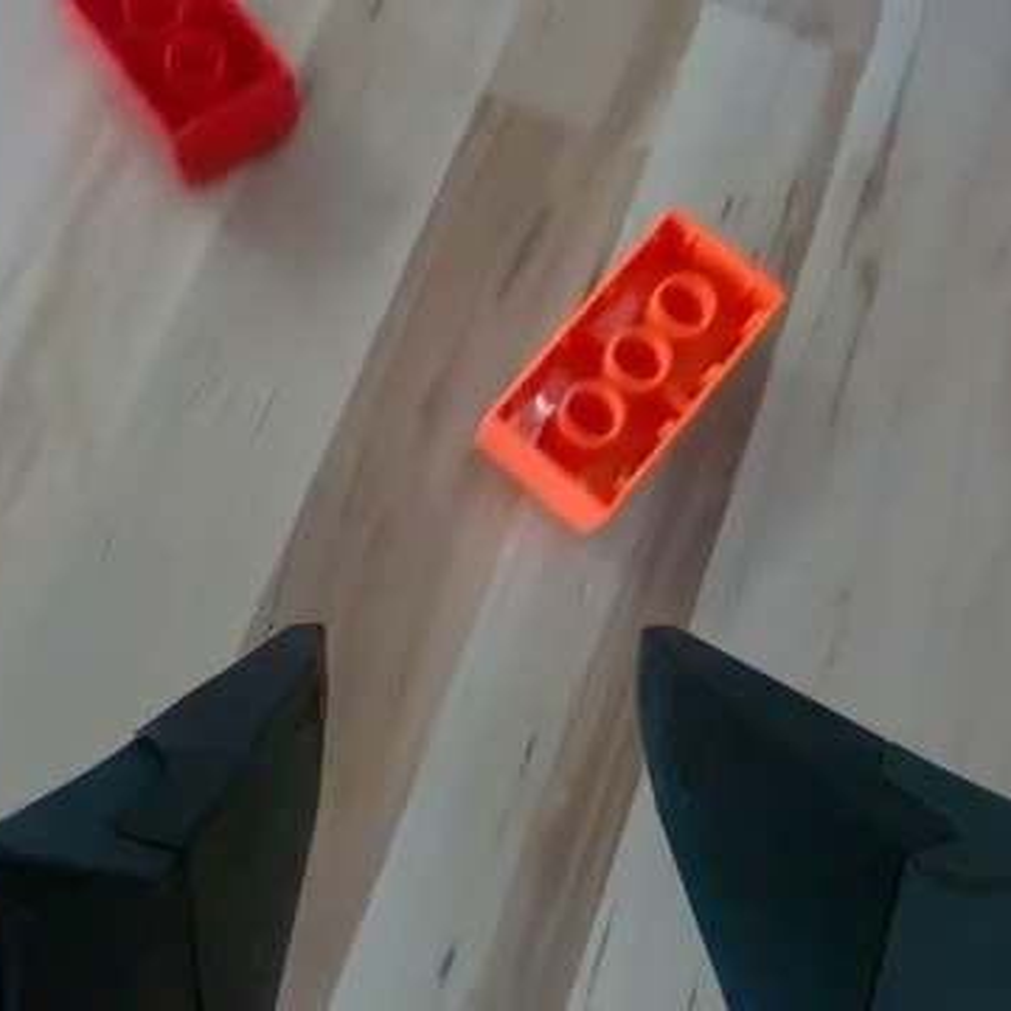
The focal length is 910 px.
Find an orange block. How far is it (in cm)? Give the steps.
Pixel: (585, 422)
Edge pixels: (528, 490), (731, 250)
Size in pixels = √((731 − 528)² + (490 − 250)²) = 314 px
Physical size ≈ 6.7 cm
Distance = focal length × physical size / size in pixels = 910 × 6.7 / 314 = 19.4 cm
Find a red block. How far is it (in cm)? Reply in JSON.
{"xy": [192, 54], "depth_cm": 19.8}
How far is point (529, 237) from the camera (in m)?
0.214
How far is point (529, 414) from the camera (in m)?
0.186
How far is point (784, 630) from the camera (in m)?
0.197
